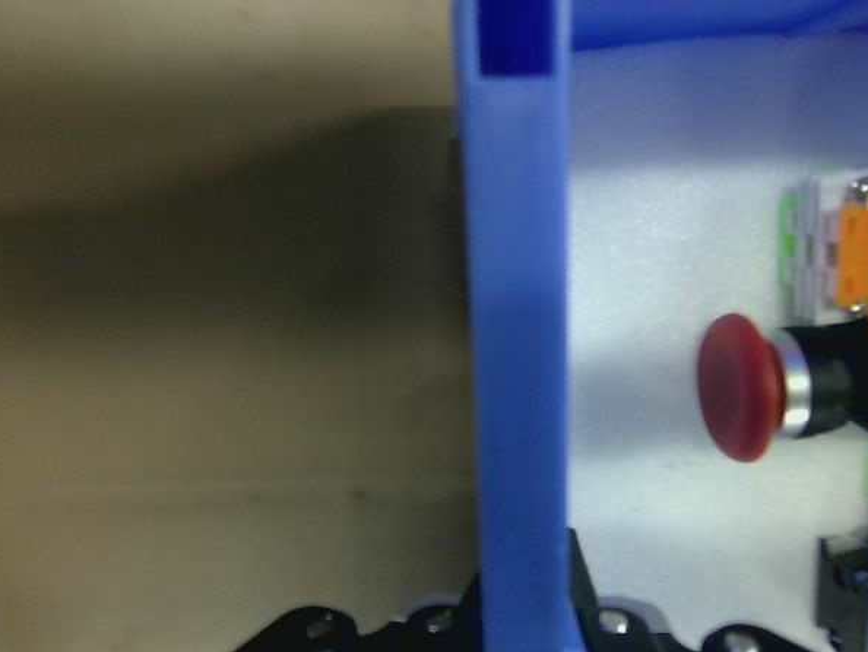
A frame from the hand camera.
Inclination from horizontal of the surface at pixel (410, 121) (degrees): 0 deg
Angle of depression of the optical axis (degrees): 76 deg
